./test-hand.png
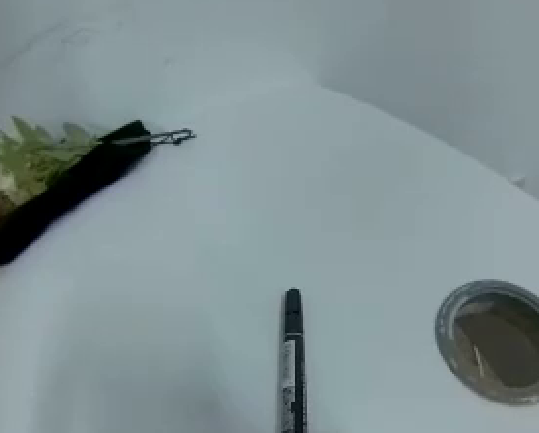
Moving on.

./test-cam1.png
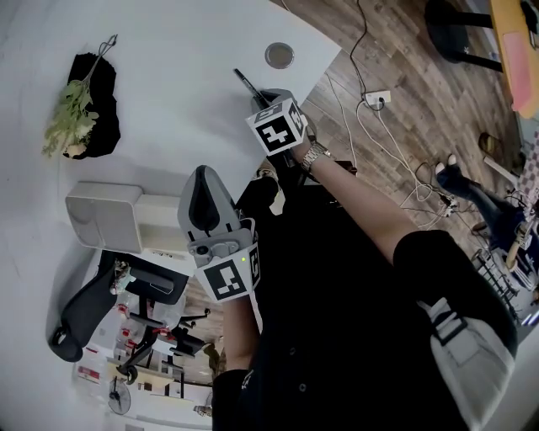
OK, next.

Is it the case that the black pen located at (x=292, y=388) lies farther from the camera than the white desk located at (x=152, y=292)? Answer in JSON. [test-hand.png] {"value": false}
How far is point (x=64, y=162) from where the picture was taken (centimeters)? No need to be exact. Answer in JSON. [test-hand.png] {"value_cm": 37}
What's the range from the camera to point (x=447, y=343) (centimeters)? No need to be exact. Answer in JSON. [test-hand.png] {"value_cm": 12}
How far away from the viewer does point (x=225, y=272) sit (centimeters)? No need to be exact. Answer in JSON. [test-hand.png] {"value_cm": 19}
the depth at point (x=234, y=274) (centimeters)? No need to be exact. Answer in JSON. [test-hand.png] {"value_cm": 18}
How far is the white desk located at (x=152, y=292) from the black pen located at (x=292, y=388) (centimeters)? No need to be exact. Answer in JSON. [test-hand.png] {"value_cm": 12}
